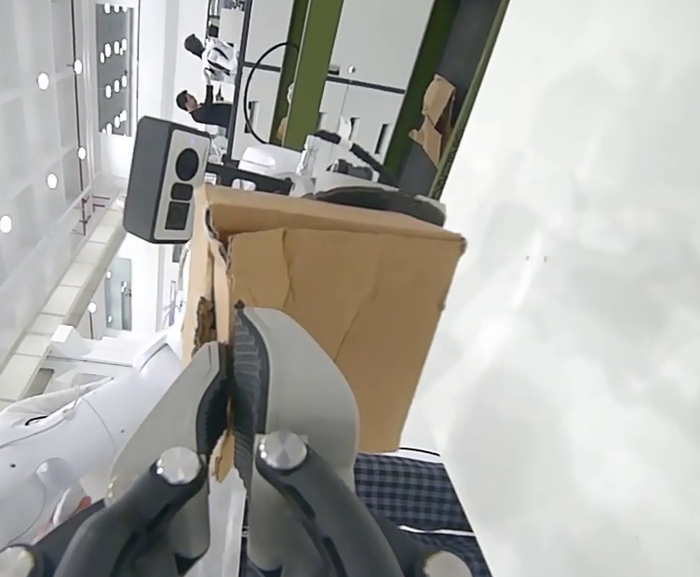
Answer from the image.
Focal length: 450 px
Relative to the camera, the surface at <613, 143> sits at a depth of 1.2 feet.
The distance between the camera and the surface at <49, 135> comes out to 17.0 feet.
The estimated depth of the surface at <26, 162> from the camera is 15.8 feet.
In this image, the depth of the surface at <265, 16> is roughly 4.2 feet.
